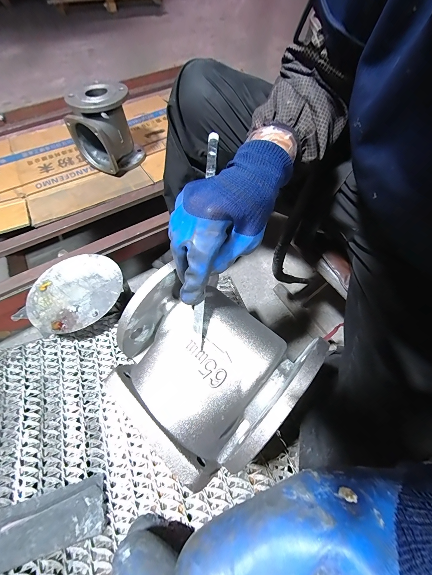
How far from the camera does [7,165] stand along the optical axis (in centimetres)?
84.4

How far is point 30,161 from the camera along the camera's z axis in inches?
33.33

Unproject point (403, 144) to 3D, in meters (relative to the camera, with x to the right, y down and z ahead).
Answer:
(0.156, -0.120, 0.197)

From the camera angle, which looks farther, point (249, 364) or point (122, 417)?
point (122, 417)

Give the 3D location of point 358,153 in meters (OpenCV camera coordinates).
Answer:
(0.133, -0.125, 0.221)

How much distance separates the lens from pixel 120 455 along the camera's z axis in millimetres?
336

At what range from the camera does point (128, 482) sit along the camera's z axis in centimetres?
32.0

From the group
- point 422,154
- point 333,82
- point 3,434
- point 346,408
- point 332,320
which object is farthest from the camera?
point 332,320

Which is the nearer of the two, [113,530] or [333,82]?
[333,82]

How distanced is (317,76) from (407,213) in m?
0.178

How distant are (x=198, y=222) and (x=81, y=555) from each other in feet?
1.365

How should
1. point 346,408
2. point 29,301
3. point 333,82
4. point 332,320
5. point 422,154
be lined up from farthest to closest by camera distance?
point 332,320
point 29,301
point 333,82
point 346,408
point 422,154

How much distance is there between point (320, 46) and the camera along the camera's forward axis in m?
0.238

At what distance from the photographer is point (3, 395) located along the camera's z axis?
382 mm

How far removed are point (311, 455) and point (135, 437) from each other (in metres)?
0.251

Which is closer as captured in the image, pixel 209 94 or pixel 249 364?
pixel 249 364

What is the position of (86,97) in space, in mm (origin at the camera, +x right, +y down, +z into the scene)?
(-366, -537, 666)

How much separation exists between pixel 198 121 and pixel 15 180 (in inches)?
30.74

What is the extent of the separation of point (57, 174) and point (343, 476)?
3.437 ft

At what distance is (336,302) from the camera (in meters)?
0.671

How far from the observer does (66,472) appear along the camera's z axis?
12.89 inches

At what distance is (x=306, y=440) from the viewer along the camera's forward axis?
23.5 centimetres

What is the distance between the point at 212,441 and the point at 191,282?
159mm
